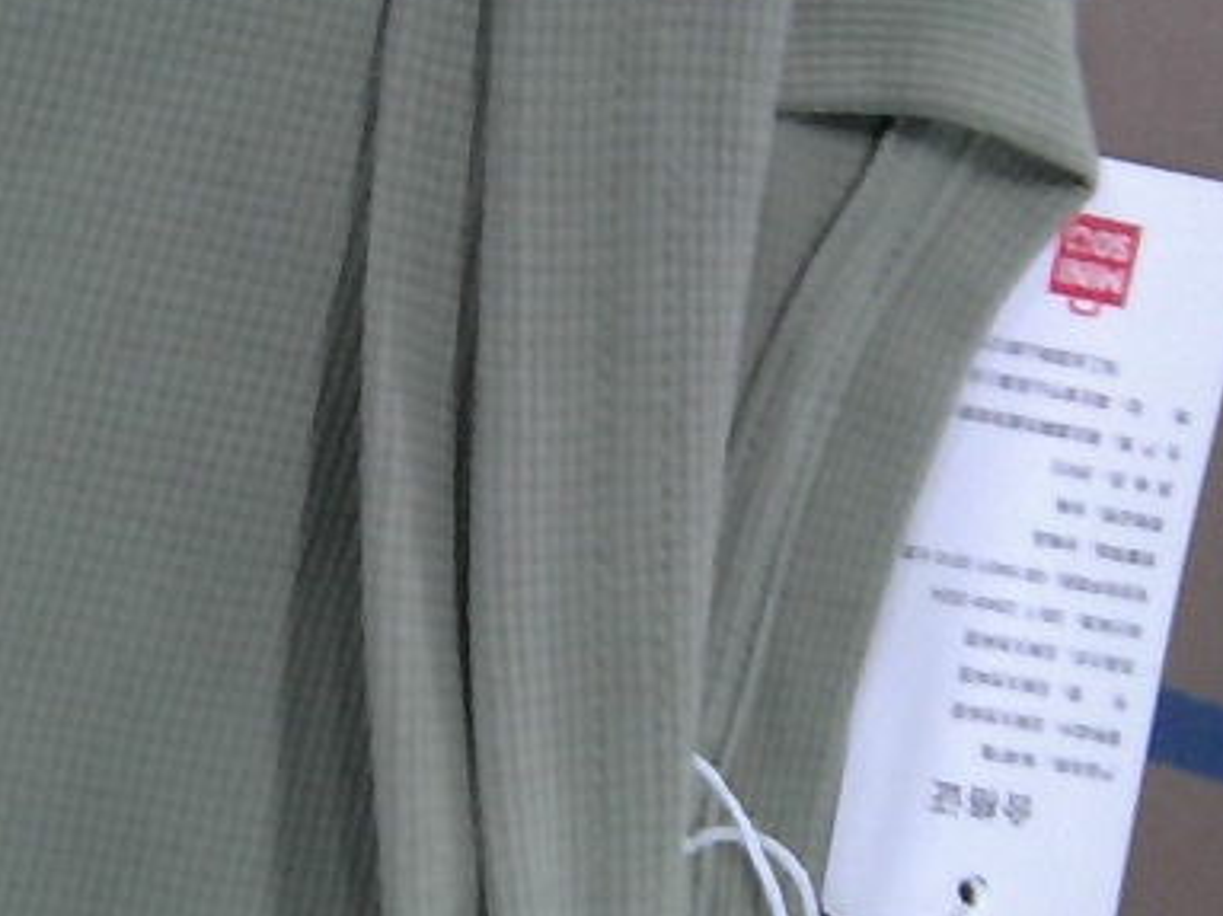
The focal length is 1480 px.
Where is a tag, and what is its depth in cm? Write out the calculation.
Position in the image: (1007, 703)
Edges: (971, 879), (1124, 164)
Size in pixels = sqrt((1124 - 971)**2 + (879 - 164)**2) = 731 px
Real size ~ 9.3 cm
Distance from the camera = focal length * real size / size in pixels = 1480 * 9.3 / 731 = 18.8 cm
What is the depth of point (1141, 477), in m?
0.189
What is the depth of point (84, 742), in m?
0.172
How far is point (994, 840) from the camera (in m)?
0.190
